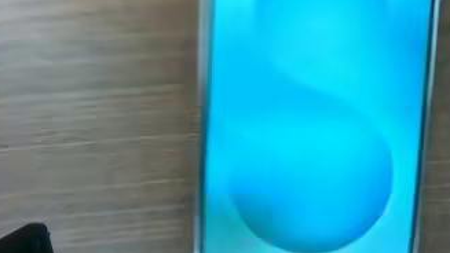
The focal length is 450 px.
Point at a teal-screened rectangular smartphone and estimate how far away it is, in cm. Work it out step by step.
Pixel: (321, 90)
Edges: (199, 85), (429, 95)
Size in the image = sqrt((429 - 199)^2 + (95 - 85)^2) = 230 px
True size: about 7.2 cm
Distance from the camera = focal length * true size / size in the image = 450 * 7.2 / 230 = 14.1 cm
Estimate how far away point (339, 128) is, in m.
0.14
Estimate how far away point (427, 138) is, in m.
0.15
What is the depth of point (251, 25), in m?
0.14
